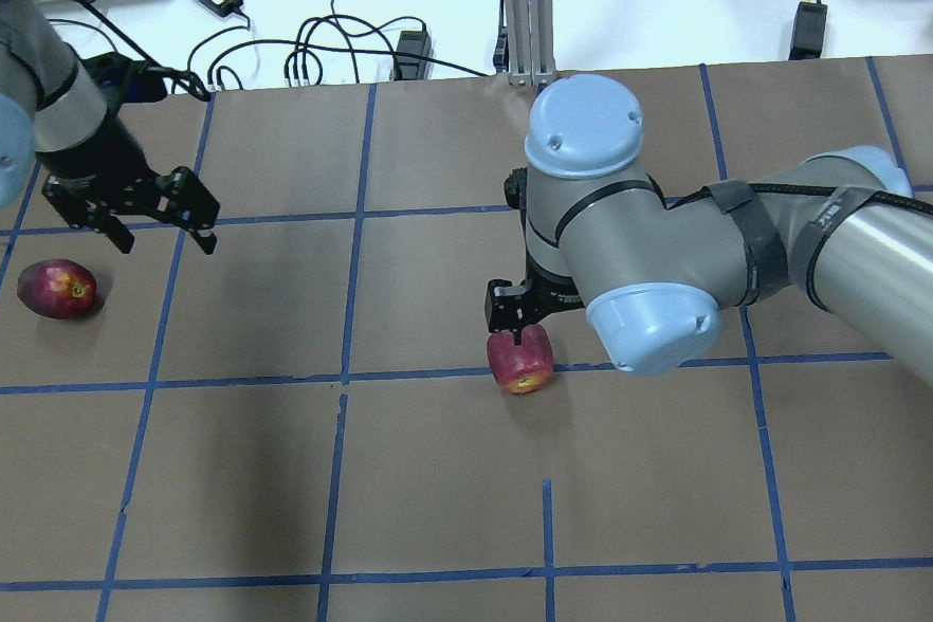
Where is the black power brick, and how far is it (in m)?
(809, 28), 1.161 m
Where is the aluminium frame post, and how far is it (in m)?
(530, 23), 0.973 m
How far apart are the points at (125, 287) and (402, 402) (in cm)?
42.0
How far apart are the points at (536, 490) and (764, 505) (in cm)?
25.0
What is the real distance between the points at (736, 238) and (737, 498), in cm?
42.0
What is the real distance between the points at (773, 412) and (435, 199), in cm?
51.9
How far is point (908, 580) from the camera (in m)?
0.766
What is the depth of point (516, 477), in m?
0.831
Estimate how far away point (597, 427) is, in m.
0.848
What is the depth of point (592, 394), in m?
0.865
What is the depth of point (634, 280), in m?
0.454
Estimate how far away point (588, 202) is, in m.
0.480
